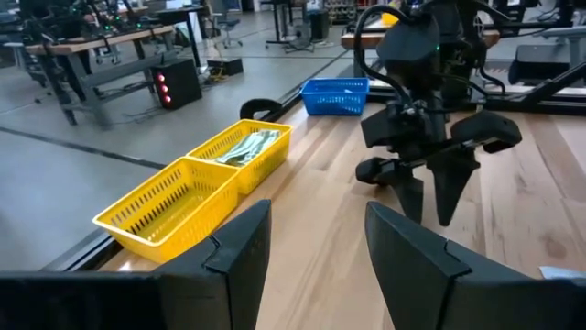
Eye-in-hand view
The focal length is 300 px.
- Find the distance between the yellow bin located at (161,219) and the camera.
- 416 mm.
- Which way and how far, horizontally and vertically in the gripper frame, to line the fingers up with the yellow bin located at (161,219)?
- Left 199 mm, down 155 mm.
